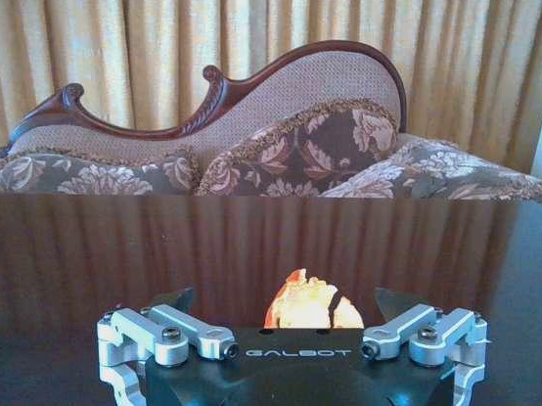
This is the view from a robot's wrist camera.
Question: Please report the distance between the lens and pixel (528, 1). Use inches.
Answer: approximately 80.4 in

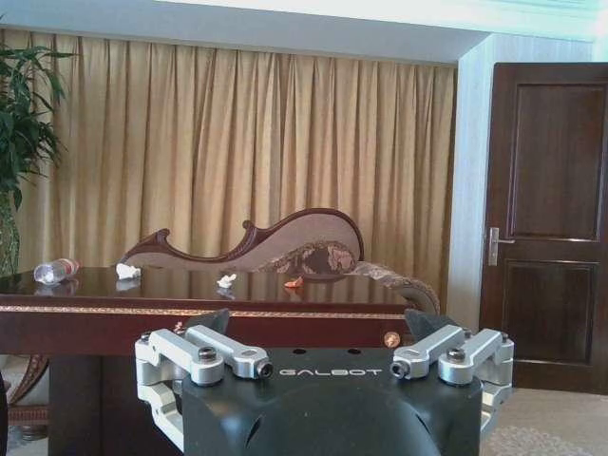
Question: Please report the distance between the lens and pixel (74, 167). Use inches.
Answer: approximately 115.4 in

